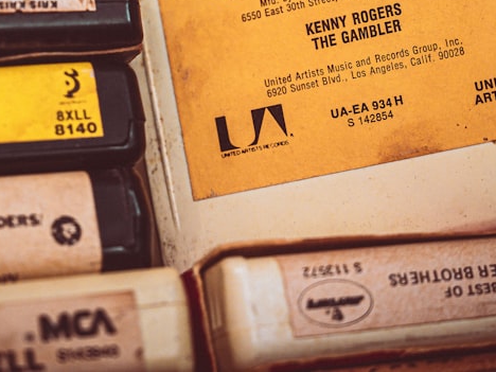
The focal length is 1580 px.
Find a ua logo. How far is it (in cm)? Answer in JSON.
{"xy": [255, 126], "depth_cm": 33.3}
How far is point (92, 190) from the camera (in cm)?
30.3
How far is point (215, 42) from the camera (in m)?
0.337
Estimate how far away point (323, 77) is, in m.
0.332
